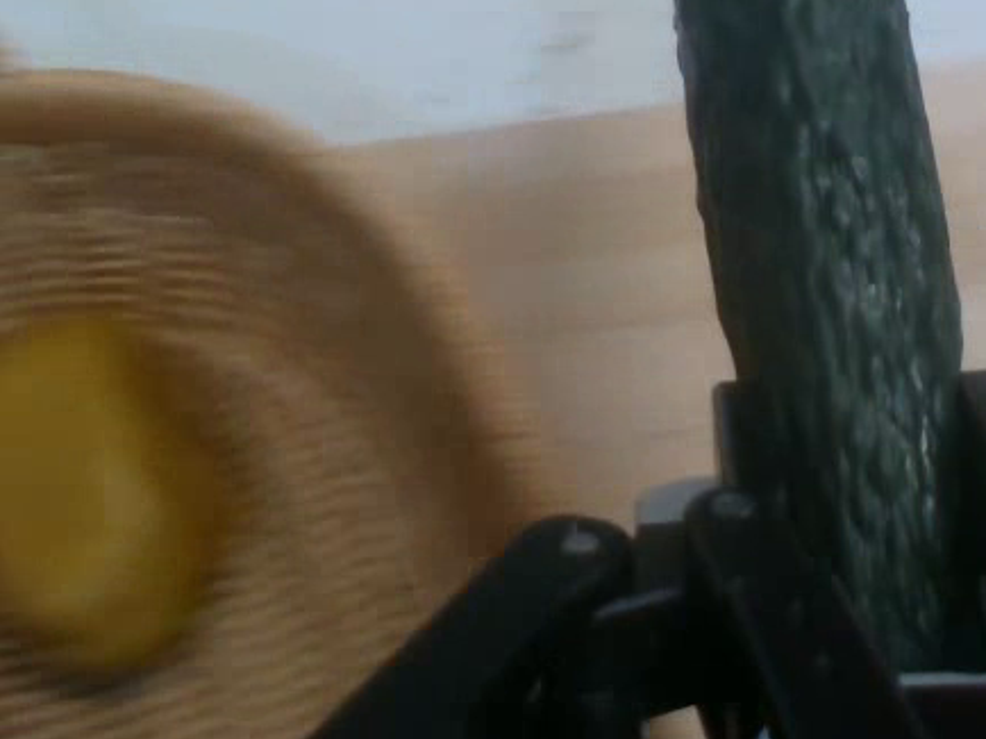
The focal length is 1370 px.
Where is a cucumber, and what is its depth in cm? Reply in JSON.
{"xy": [823, 212], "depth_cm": 16.2}
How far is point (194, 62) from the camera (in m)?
0.434
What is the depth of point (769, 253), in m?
0.163
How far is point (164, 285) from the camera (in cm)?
37.9
